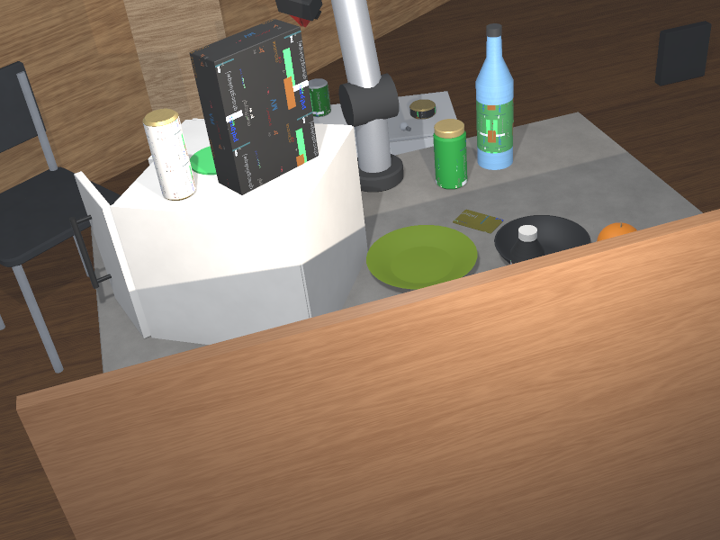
**Question:** Compared with the can at (169, 154), is the plate at (421, 256) farther from the camera?
Options: No | Yes
**Answer:** Yes

**Question:** Need to know if the box at (256, 104) is further from the camera than the bottle at (494, 106).
Options: Yes | No
**Answer:** No

**Question:** Any idea how far the plate at (421, 256) is from the bottle at (494, 106)? No need to be exact.
**Answer:** 0.4 m

**Question:** Checking: how far is the spot at pixel (212, 224) from my camera right now?
Options: 2.3 m | 0.7 m | 1.3 m
**Answer:** 1.3 m

**Question:** Okay, the spot at pixel (125, 273) versus the spot at pixel (519, 462): which one's closer to the camera?
Options: the spot at pixel (519, 462) | the spot at pixel (125, 273)
**Answer:** the spot at pixel (519, 462)

